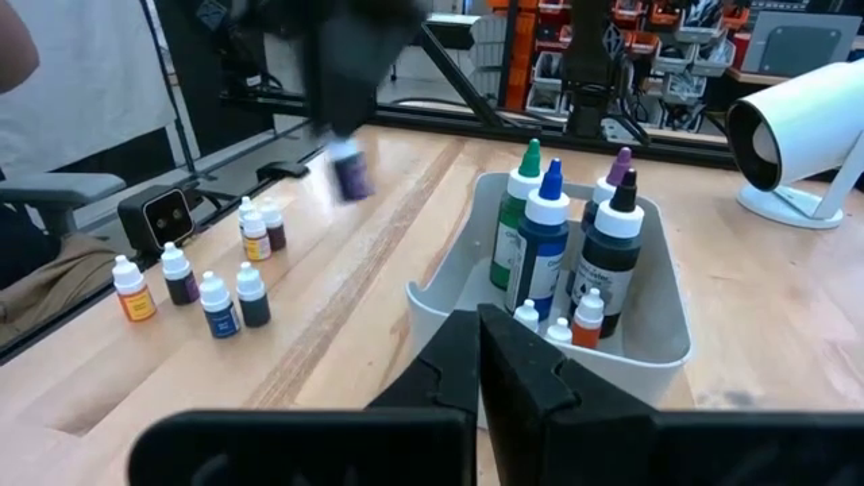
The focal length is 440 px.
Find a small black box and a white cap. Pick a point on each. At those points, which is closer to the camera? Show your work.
Small black box: pixel (154, 213), depth ≈ 36.7 cm
White cap: pixel (250, 284), depth ≈ 29.5 cm
Depths: 29.5 < 36.7
Closer: white cap
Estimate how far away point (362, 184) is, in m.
0.232
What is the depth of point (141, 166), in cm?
230.1
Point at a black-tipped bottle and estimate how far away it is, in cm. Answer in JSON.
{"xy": [613, 242], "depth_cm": 27.1}
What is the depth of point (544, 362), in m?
0.073
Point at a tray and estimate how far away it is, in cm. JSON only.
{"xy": [662, 336], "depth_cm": 24.7}
